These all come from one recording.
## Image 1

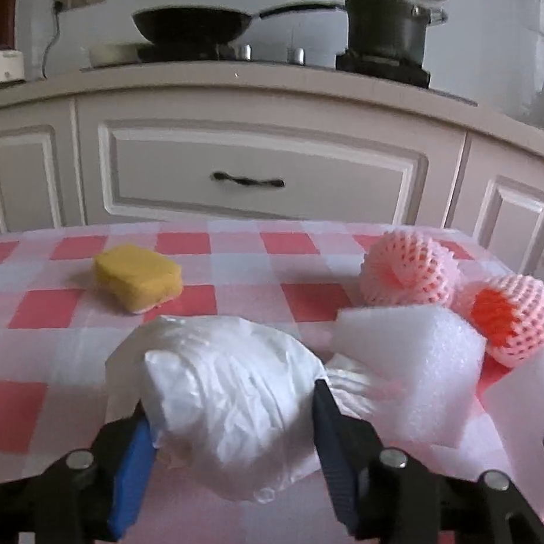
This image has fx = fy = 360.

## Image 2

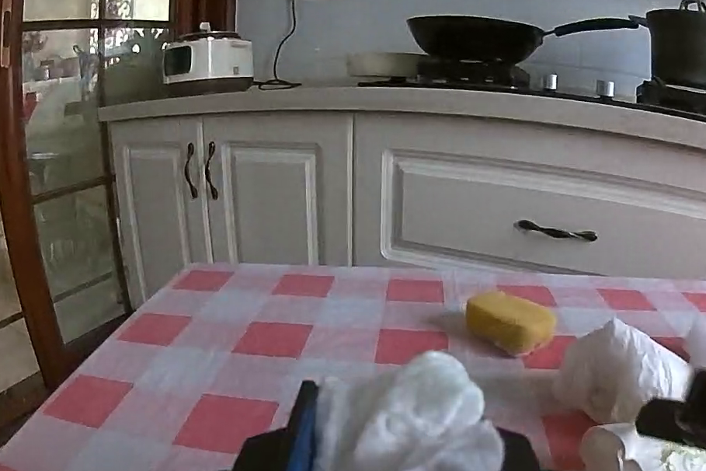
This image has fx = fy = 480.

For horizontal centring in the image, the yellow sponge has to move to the left.
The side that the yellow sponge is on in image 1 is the left.
